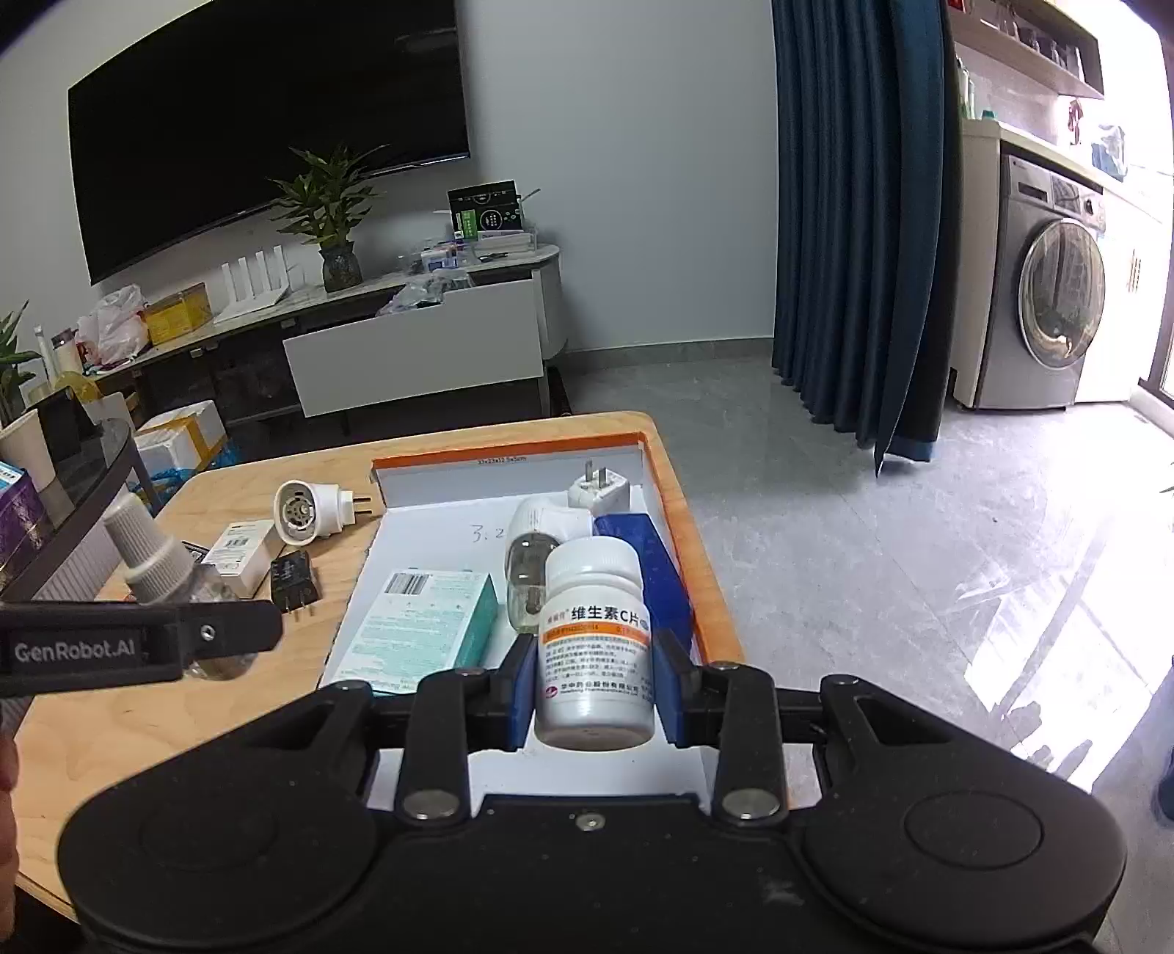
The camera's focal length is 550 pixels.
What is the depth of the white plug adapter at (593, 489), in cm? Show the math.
Physical span ≈ 4.3 cm
Opposite edges: (574, 482), (629, 502)
Apparent span = √((629 - 574)² + (502 - 482)²) = 59 px
Distance from the camera = focal length · physical span / apparent span = 550 · 4.3 / 59 = 40.1 cm
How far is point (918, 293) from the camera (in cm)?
87.8
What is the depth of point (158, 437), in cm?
103.5
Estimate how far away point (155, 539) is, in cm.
14.2
